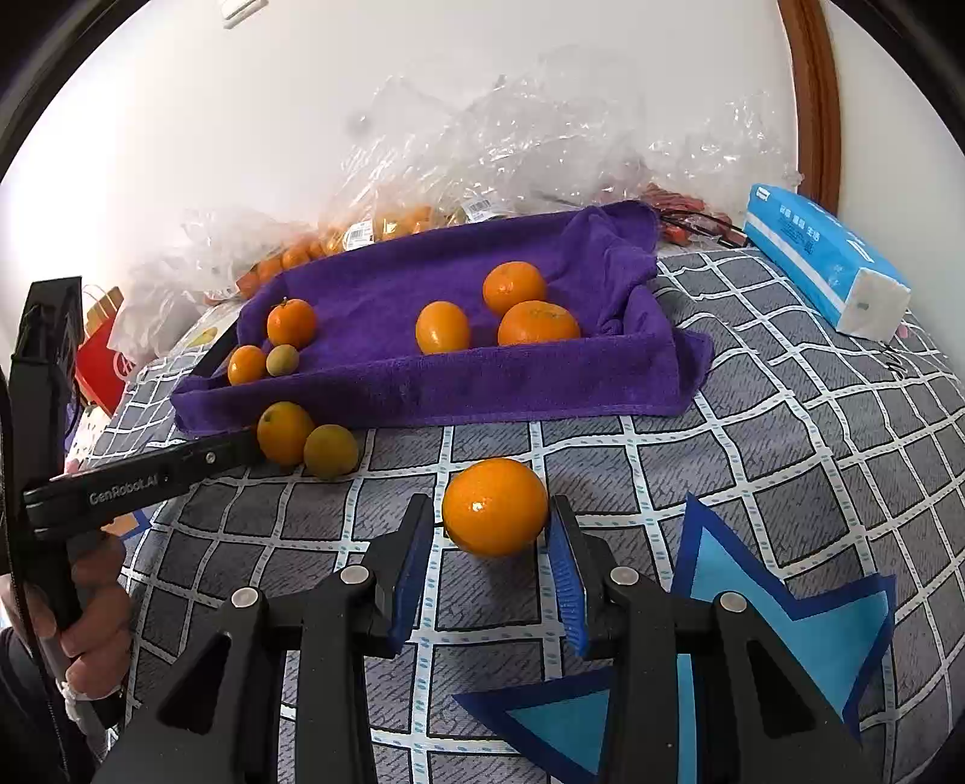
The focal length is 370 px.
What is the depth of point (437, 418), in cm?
18.1
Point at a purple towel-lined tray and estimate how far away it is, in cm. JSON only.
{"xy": [374, 386], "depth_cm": 17.3}
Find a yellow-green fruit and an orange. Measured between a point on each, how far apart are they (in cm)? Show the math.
Yellow-green fruit: pixel (330, 451), depth: about 16.4 cm
Orange: pixel (495, 507), depth: about 10.2 cm
Difference in the image plane: about 7.7 cm
Depth difference = 16.4 - 10.2 = 6.2 cm
Distance = sqrt(difference in the image plane^2 + depth difference^2) = sqrt(7.7^2 + 6.2^2) = 9.9 cm
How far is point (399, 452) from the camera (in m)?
0.179
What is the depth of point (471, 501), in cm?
10.4
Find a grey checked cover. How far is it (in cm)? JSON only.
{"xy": [784, 435], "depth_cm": 12.5}
